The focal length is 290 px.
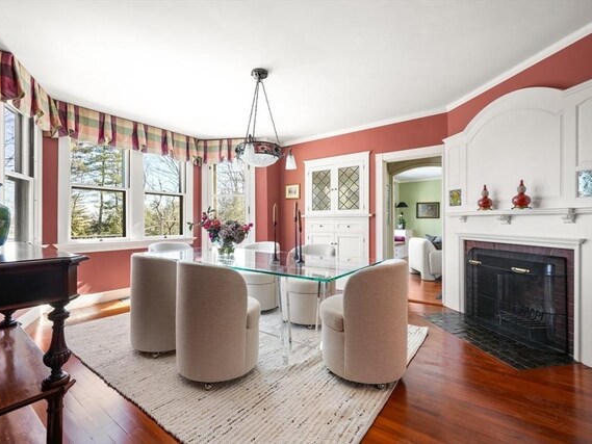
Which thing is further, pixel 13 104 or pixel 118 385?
pixel 13 104

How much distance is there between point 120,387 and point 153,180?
3.29 metres

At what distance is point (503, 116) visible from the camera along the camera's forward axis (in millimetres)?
2979

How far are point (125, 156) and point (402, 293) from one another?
414cm

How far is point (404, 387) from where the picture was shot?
6.61ft

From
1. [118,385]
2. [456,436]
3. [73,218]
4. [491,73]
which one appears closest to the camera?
[456,436]

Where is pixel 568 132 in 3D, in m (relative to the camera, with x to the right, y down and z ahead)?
(2.18, -0.72, 2.45)

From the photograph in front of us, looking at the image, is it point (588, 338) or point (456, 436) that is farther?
point (588, 338)

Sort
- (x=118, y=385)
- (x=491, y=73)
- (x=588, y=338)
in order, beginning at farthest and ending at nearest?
(x=491, y=73) > (x=588, y=338) > (x=118, y=385)

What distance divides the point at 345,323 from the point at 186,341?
41.5 inches

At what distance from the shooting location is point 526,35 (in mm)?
2393

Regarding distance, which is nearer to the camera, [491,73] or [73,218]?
[491,73]

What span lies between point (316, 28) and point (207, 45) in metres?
0.88

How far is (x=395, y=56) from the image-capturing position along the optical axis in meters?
2.59

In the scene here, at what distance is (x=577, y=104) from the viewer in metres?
2.39

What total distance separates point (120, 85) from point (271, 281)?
2664 mm

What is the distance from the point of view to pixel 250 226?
10.4 feet

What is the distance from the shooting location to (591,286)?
233cm

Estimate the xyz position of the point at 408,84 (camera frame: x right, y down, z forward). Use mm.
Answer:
(1176, -1446, 3139)

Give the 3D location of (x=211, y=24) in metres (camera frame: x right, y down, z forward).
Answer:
(-0.62, -1.44, 2.10)

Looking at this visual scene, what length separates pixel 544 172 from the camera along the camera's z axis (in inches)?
104

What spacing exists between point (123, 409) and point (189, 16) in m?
2.59

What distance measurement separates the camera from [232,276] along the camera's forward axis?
185 centimetres
